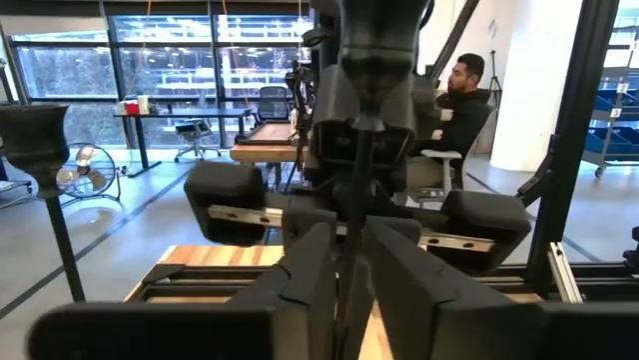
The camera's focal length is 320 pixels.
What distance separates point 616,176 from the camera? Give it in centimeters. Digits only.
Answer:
447.5
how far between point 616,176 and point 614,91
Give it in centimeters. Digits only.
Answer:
122.5
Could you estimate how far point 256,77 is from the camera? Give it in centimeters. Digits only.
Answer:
467.0
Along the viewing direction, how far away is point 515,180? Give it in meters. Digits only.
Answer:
4.044
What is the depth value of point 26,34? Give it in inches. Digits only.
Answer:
177.6
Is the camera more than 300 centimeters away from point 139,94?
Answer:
Yes.
